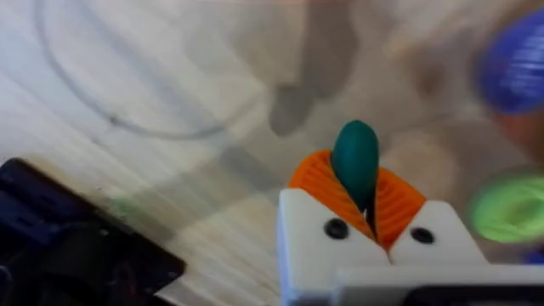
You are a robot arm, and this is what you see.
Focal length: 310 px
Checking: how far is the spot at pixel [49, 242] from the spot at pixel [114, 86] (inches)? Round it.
~7 inches.
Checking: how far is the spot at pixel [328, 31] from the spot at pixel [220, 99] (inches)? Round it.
~4 inches.
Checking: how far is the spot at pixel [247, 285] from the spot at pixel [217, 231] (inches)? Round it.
~4 inches.
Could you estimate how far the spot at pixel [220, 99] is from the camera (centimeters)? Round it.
~25 centimeters.
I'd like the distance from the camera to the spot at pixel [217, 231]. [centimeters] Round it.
~34 centimeters.
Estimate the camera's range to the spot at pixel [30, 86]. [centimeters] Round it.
~23 centimeters.
